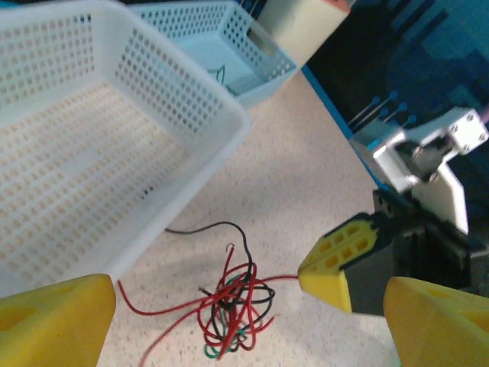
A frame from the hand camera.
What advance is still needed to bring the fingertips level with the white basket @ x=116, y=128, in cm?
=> Approximately 33.1cm
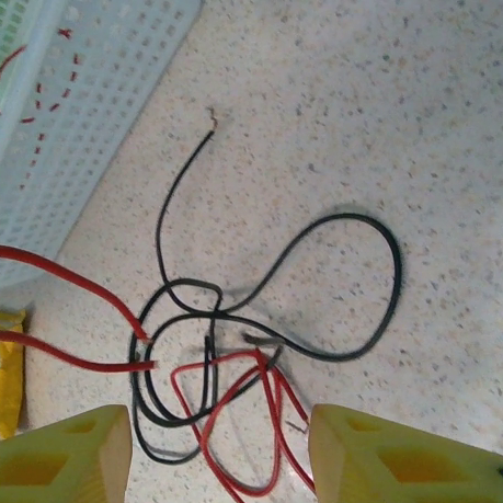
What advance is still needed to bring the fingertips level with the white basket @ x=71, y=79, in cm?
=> Approximately 18.6cm
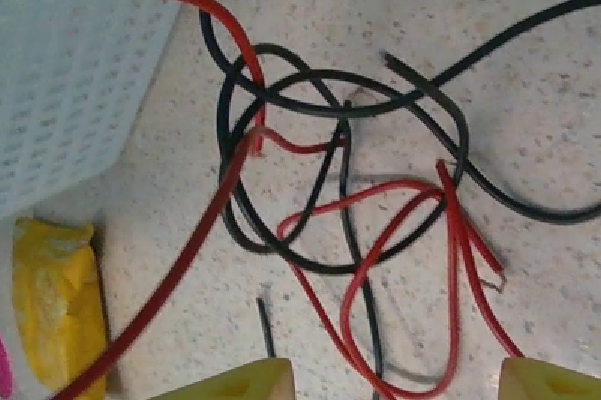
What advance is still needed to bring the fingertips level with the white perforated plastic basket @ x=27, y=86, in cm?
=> Approximately 15.5cm
